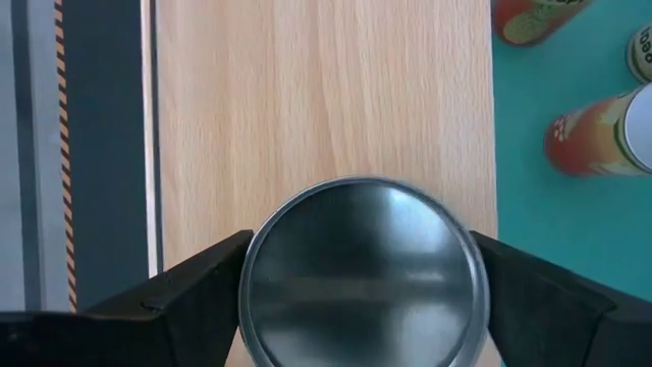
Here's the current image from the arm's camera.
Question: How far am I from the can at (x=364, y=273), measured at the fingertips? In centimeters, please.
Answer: Estimated at 1.7 cm.

